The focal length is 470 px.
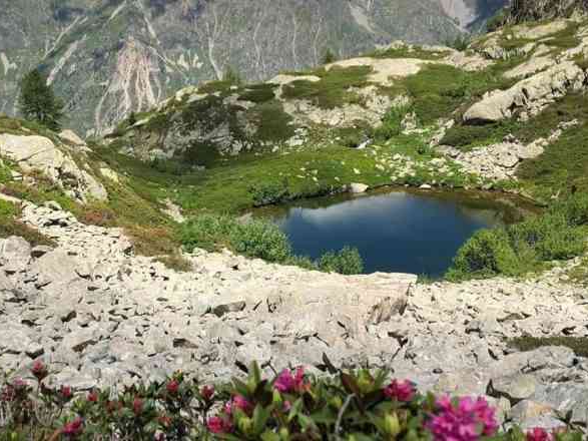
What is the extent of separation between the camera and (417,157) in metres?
68.3

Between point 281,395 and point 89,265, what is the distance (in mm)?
16109

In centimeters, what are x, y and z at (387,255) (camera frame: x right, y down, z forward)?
(762, 282, 3871)

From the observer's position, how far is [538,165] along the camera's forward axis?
2280 inches

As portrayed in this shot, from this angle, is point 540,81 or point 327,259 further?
point 540,81

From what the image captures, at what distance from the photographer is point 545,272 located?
26924 mm

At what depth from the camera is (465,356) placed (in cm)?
1409

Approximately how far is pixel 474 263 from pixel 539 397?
67.9 feet

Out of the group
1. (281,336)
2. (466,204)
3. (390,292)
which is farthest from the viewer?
(466,204)

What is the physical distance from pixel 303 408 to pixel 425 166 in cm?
6336

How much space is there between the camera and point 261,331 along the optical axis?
14.1 metres

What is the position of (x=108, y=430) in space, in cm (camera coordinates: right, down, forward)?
(-230, 260, 590)

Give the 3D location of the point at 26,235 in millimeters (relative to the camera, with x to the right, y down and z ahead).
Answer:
(-11309, 614, 20107)

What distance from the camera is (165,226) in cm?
3056

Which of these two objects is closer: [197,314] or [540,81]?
[197,314]

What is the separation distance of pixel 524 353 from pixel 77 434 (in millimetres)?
11583

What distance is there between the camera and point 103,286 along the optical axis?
58.1ft

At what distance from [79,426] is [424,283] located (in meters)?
22.7

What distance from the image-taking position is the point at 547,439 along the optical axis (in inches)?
169

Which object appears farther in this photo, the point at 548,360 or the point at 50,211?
the point at 50,211

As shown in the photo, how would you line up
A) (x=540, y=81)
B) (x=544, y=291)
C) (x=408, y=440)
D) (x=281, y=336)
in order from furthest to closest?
1. (x=540, y=81)
2. (x=544, y=291)
3. (x=281, y=336)
4. (x=408, y=440)

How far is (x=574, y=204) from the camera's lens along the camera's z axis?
37.0 metres

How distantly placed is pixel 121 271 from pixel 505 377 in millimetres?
14647
